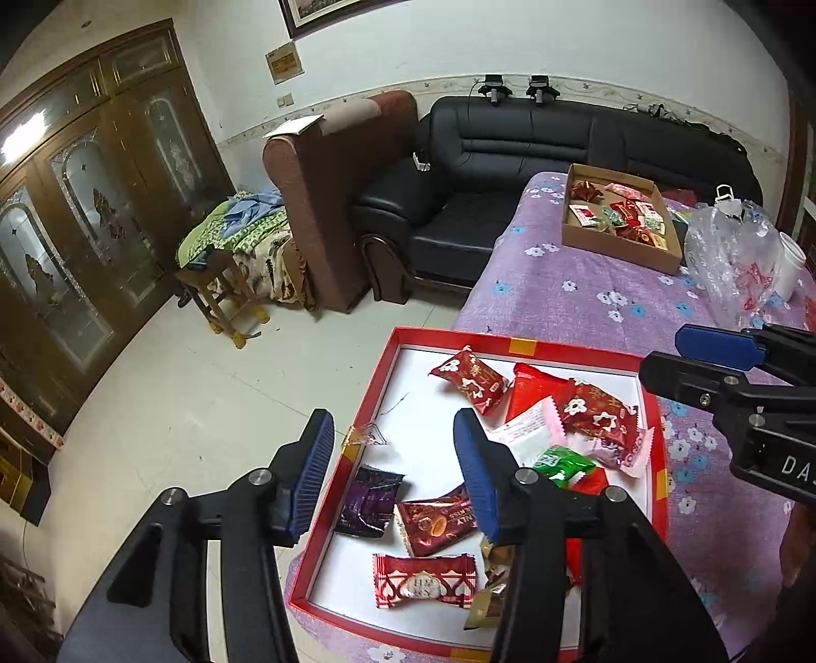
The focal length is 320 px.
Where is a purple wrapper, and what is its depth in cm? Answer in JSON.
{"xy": [370, 495], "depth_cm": 20.4}
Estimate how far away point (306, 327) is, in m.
1.588
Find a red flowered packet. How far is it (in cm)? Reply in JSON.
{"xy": [472, 380], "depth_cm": 24.3}
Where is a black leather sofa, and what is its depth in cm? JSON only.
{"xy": [510, 169], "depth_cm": 122.5}
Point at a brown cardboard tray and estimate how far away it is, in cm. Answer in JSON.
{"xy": [620, 255], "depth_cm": 36.1}
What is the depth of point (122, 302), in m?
1.910
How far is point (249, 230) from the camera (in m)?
1.584
